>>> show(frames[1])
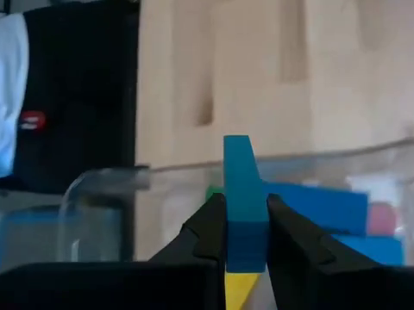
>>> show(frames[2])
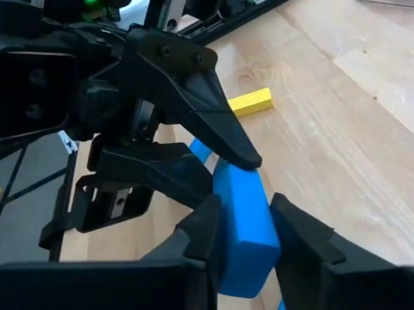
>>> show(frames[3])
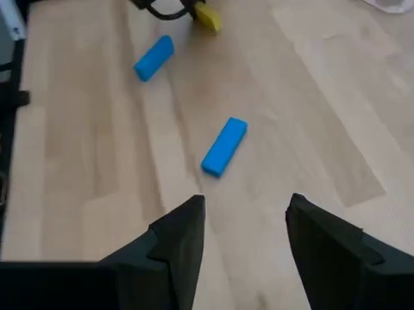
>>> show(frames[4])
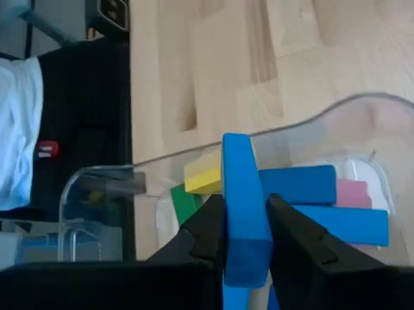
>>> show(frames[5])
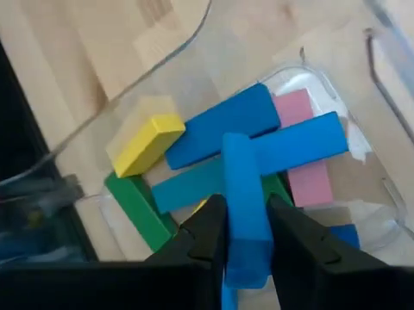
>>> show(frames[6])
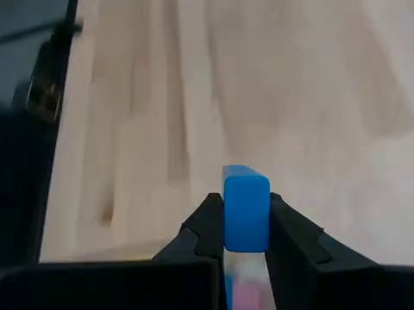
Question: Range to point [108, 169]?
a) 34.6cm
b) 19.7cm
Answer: a)

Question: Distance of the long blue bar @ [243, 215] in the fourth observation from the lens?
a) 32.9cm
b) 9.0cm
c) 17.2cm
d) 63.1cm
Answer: b)

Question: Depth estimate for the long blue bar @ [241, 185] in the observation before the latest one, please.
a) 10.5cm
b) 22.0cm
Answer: a)

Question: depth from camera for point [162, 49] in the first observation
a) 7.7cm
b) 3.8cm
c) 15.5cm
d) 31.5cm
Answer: d)

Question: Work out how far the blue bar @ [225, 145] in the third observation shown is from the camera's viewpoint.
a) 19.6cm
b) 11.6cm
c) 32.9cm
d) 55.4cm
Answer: c)

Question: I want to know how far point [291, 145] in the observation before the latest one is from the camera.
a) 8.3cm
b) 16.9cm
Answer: b)

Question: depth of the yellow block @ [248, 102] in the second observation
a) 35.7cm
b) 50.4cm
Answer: a)

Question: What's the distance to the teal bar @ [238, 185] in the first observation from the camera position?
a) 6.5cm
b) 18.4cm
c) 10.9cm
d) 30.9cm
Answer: c)

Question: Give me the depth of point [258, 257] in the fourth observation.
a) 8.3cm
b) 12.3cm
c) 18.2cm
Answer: a)

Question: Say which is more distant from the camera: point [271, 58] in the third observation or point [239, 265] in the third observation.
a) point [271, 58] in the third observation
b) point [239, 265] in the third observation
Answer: a)

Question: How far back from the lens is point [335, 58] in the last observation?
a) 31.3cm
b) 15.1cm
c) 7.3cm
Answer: a)

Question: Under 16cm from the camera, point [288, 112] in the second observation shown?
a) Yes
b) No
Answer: b)

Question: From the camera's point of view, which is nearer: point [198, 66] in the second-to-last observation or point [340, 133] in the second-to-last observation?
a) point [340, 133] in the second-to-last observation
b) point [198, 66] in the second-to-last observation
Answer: a)

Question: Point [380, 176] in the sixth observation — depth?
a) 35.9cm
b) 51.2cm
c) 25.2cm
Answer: c)

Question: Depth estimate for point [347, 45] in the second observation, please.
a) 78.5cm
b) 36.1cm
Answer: b)

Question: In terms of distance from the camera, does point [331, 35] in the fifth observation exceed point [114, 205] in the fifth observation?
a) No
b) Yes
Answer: a)

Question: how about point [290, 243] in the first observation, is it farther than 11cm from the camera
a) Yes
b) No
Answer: b)

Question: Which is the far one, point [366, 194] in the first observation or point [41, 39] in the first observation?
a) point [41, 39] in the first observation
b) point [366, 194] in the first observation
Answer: a)

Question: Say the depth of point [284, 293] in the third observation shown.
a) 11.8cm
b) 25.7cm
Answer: b)

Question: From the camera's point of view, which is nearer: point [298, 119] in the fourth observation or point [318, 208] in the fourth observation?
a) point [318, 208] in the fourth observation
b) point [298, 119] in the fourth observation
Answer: a)

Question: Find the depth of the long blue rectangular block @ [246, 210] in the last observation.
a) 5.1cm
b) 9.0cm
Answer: b)

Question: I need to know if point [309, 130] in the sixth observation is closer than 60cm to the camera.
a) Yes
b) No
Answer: a)

